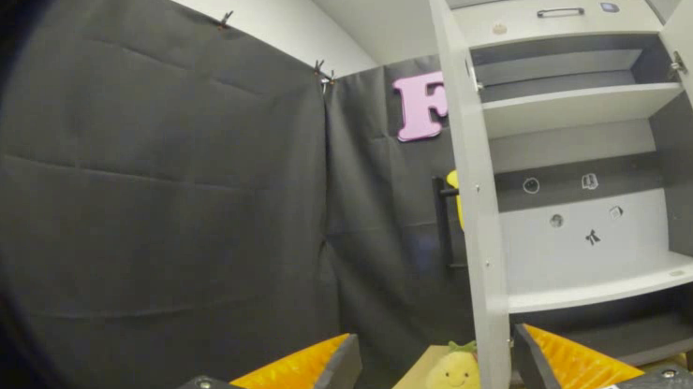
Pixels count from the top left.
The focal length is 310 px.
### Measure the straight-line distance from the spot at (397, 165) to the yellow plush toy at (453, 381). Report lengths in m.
Best guess: 0.887 m.

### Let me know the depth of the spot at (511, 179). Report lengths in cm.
Estimated at 70.5 cm.

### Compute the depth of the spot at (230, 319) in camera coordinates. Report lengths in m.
Its depth is about 0.897 m.

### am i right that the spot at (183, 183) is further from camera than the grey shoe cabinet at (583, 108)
yes

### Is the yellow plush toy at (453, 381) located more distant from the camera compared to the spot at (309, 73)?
no

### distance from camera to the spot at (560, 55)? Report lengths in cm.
Somewhere near 53.0 cm.

